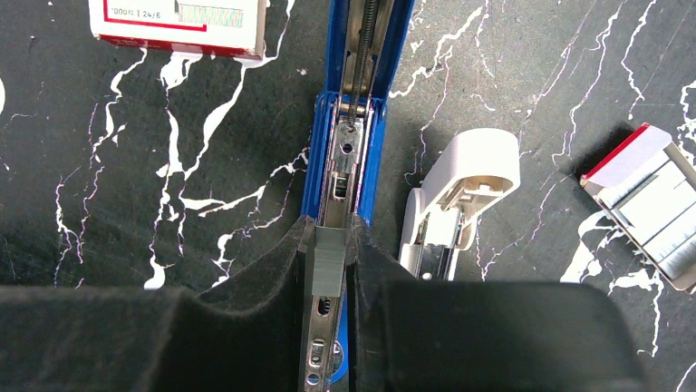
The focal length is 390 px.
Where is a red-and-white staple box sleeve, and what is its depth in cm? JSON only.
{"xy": [178, 2], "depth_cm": 15.8}
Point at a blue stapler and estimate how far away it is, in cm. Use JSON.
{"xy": [372, 65], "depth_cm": 13.4}
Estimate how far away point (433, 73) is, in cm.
17.8
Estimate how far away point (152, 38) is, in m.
0.162
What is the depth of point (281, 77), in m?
0.179
